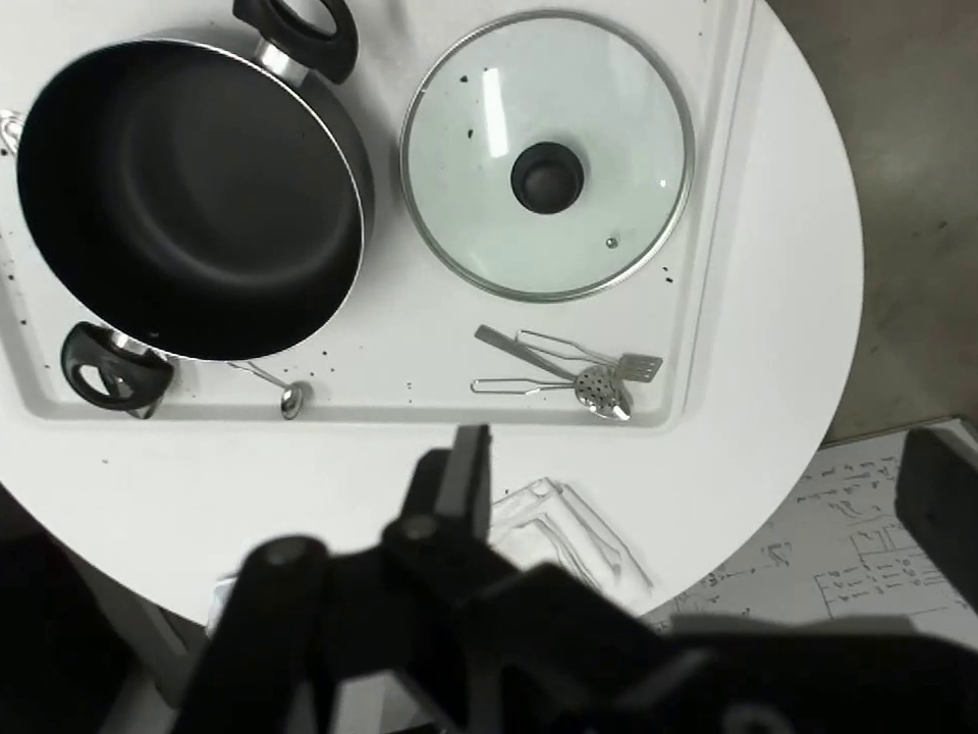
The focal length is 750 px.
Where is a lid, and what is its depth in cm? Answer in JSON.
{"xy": [547, 158], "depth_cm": 59.9}
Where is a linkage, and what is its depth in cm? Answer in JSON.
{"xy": [346, 611], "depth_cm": 10.8}
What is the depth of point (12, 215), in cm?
64.4
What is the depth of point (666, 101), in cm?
61.6
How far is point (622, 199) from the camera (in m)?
0.655
